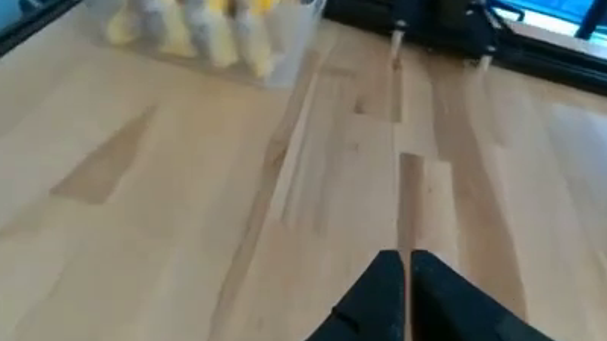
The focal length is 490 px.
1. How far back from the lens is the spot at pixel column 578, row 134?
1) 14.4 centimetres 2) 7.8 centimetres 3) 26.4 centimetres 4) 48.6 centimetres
4
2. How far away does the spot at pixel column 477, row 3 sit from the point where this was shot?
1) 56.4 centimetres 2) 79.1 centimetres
1
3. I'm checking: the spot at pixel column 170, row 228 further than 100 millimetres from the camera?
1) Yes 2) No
1
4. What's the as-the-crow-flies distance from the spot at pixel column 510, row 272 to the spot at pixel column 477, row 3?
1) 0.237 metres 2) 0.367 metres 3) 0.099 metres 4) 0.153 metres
2
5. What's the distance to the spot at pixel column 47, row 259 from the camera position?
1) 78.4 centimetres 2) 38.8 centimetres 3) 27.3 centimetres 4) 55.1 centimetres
3
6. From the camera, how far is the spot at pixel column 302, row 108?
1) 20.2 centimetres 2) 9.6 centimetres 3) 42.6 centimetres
3
